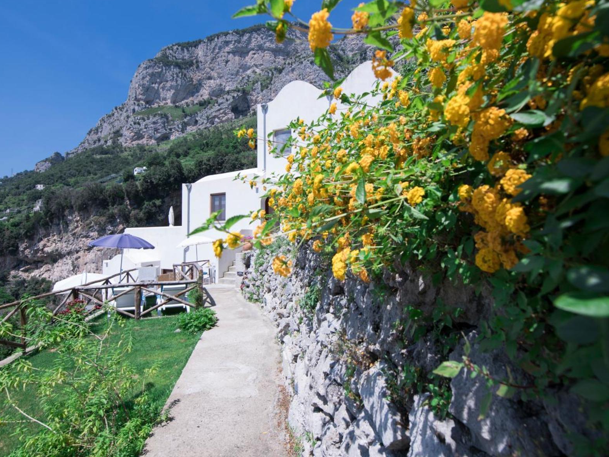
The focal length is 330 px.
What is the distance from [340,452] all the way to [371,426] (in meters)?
0.55

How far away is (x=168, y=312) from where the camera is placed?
9.18 m

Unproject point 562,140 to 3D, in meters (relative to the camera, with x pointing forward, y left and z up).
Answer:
(0.77, -0.58, 0.20)

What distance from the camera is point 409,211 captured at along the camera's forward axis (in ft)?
4.72

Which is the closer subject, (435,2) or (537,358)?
(435,2)

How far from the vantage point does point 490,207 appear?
3.13 ft

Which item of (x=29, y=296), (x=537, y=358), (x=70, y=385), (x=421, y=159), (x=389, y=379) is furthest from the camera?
(x=29, y=296)

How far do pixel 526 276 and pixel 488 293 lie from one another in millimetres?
302

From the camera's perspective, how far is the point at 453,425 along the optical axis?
1387 millimetres

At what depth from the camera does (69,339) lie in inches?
147

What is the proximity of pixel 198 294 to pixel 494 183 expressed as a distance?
8.07 metres

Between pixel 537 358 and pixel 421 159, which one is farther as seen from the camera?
pixel 421 159

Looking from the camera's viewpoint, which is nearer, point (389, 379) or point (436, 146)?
point (436, 146)

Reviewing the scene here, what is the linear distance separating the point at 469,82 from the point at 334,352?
2204mm

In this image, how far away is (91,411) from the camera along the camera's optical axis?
348cm

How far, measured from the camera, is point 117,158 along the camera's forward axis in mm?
52422

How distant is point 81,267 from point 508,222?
40720 millimetres

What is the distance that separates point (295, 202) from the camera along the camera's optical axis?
2627mm

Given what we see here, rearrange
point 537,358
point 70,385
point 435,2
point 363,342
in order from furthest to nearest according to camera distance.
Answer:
1. point 70,385
2. point 363,342
3. point 537,358
4. point 435,2

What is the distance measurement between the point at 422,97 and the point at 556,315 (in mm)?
1130

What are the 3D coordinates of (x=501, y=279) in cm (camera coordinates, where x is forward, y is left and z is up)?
(107, -62, -16)

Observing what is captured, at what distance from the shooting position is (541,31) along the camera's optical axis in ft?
2.74

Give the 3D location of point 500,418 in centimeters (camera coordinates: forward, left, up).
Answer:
(116, -65, -64)
